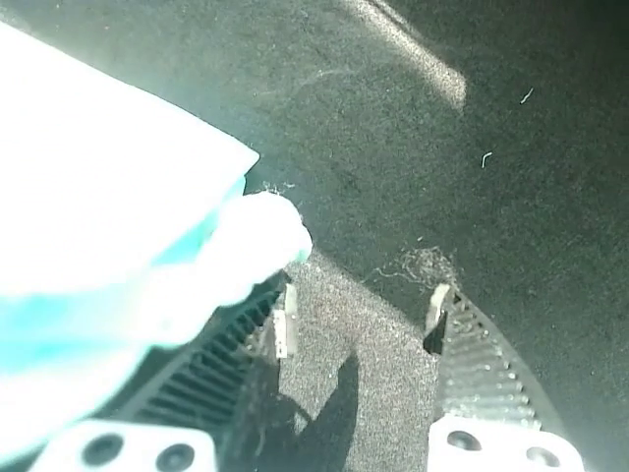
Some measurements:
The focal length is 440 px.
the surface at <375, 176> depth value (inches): 9.3
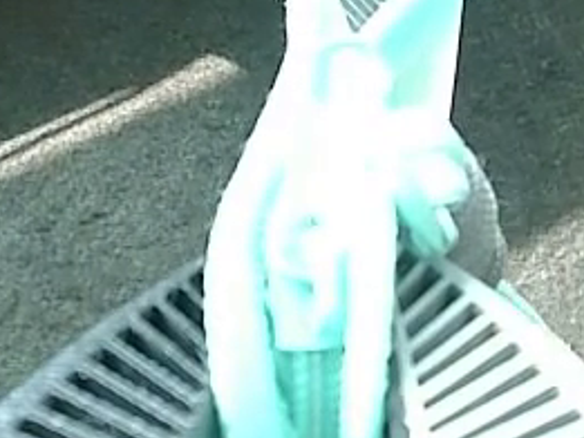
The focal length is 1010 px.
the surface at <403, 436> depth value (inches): 4.0
